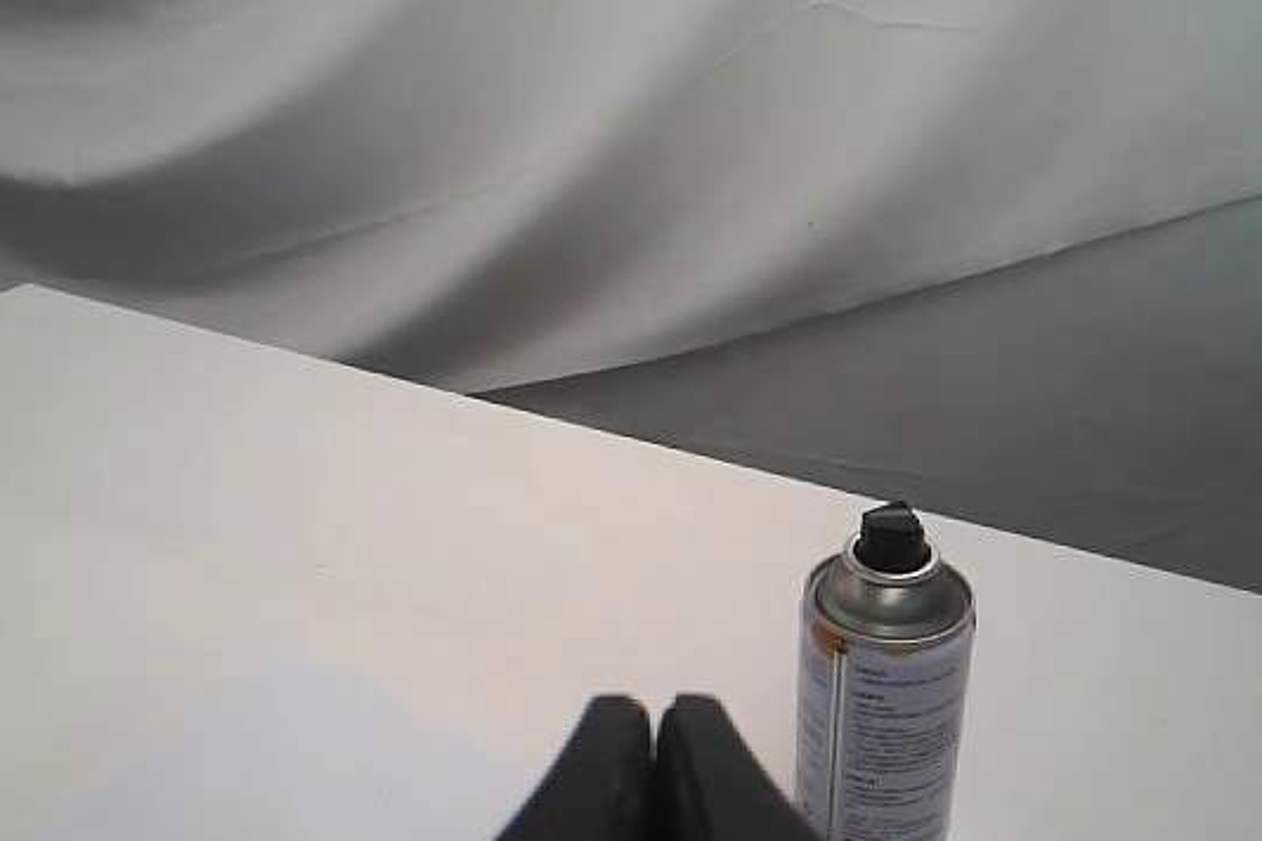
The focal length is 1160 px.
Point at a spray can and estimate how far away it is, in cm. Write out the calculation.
Pixel: (882, 740)
Endpoints: (797, 690), (963, 712)
Apparent size = sqrt((963 - 797)**2 + (712 - 690)**2) = 167 px
True size ~ 6.0 cm
Depth = focal length * true size / apparent size = 1160 * 6.0 / 167 = 41.7 cm
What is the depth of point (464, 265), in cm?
114.4
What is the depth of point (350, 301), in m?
1.239
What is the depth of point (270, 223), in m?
1.225
